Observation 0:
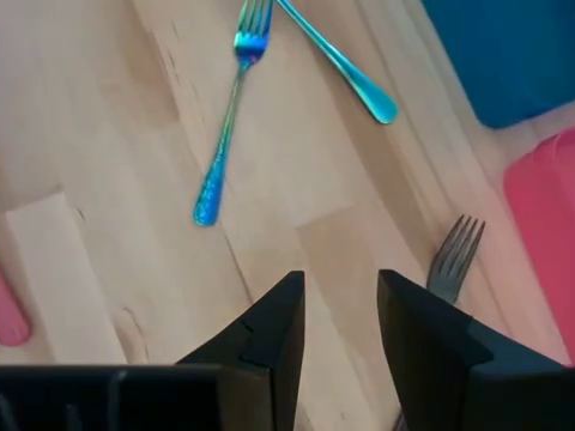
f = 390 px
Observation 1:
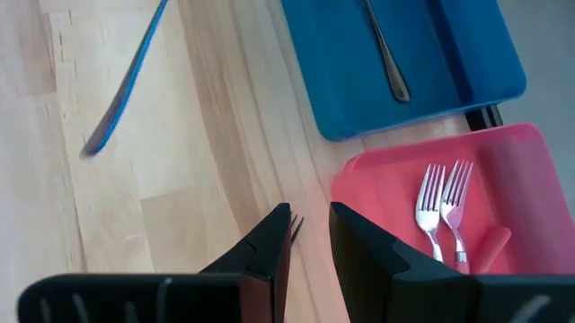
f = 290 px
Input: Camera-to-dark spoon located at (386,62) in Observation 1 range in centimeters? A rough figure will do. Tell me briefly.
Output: It's about 30 centimetres away.
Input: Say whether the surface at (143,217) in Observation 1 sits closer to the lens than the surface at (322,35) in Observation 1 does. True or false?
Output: True
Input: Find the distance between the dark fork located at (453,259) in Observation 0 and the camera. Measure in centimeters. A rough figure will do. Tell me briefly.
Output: Around 28 centimetres.
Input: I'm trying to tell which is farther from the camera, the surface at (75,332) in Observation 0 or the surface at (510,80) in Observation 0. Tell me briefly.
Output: I'd go with the surface at (510,80) in Observation 0.
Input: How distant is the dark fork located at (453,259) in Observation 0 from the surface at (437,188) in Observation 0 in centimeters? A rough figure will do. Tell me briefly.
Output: Around 5 centimetres.
